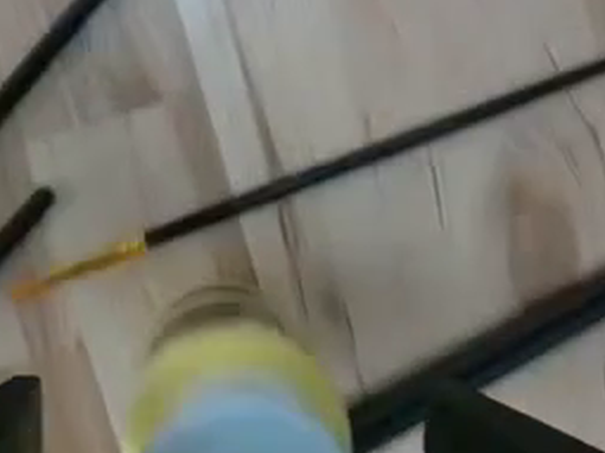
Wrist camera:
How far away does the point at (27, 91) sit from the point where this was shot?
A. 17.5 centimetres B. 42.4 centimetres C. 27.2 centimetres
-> A
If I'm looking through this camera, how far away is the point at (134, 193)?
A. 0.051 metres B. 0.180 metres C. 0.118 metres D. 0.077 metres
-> B
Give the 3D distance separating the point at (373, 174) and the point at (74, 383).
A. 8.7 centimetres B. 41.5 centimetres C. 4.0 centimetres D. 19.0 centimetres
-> A
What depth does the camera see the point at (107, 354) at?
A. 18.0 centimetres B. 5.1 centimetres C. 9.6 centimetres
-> A
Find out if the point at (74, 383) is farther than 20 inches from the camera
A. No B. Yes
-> A
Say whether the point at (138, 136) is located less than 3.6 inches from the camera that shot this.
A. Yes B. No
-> B
